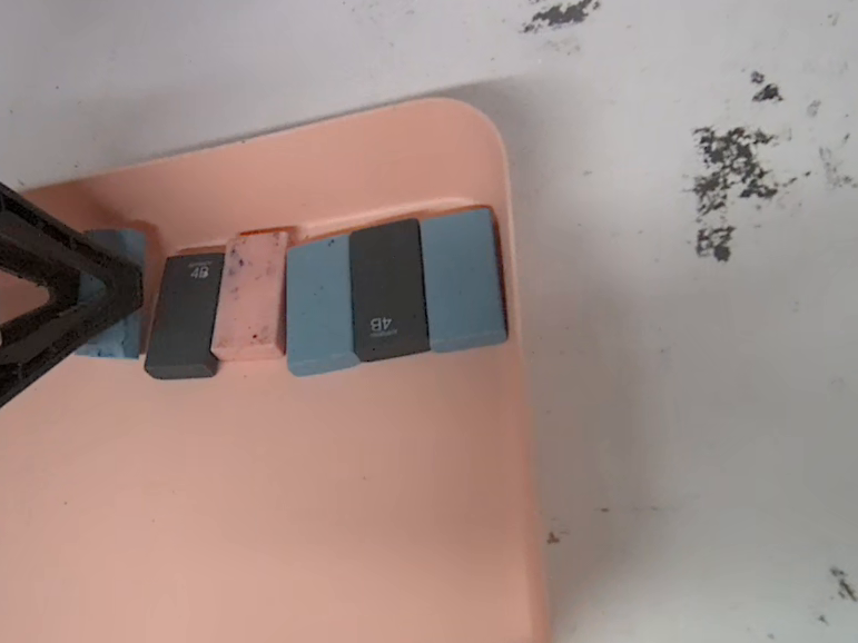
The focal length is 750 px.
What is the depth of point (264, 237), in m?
0.28
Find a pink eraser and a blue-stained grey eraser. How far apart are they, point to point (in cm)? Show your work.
Pink eraser: at (255, 274), depth: about 27.2 cm
Blue-stained grey eraser: at (462, 269), depth: about 25.1 cm
Gap across the image: about 7.3 cm
Depth gap = 27.2 - 25.1 = 2.1 cm
Distance = sqrt(gap across the image^2 + depth gap^2) = sqrt(7.3^2 + 2.1^2) = 7.6 cm
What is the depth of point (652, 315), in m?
0.24
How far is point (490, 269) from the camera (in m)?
0.25
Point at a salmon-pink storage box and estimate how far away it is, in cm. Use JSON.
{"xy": [217, 580], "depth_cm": 25.0}
